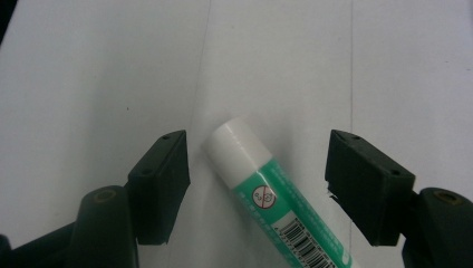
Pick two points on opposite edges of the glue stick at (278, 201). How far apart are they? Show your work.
Physical size ≈ 2.2 cm
Edge pixels: (255, 220), (296, 188)
Size in the image = √((296 - 255)² + (220 - 188)²) = 52 px
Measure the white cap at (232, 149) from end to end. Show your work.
Physical size ≈ 2.5 cm
Edge pixels: (217, 130), (252, 173)
Size in the image = √((252 - 217)² + (173 - 130)²) = 55 px
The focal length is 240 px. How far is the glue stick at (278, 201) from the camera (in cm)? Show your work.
Distance = focal length × physical size / size in the image = 240 × 2.2 / 52 = 10.2 cm
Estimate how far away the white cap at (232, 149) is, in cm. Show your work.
Distance = focal length × physical size / size in the image = 240 × 2.5 / 55 = 10.9 cm
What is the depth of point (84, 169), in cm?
12.7
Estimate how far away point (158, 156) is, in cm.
7.8
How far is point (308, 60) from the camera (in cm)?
14.8
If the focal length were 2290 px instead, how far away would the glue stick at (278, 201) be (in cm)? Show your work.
Distance = focal length × physical size / size in the image = 2290 × 2.2 / 52 = 96.9 cm
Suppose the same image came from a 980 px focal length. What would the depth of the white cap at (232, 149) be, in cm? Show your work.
Distance = focal length × physical size / size in the image = 980 × 2.5 / 55 = 44.5 cm
